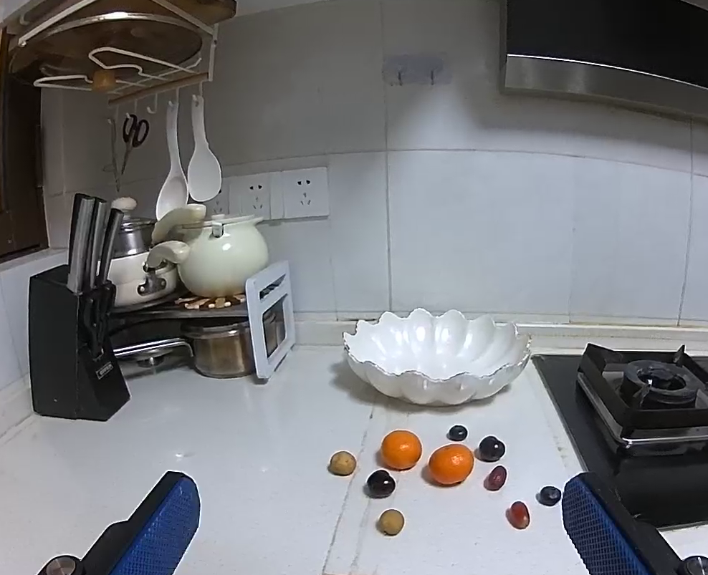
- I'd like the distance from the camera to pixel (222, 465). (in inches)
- I'd estimate 18.5 inches.
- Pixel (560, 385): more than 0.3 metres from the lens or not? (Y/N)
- Y
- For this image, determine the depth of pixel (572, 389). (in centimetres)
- Pixel (572, 389) sits about 59.1 centimetres away.
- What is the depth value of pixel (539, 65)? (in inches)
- About 22.6 inches from the camera.
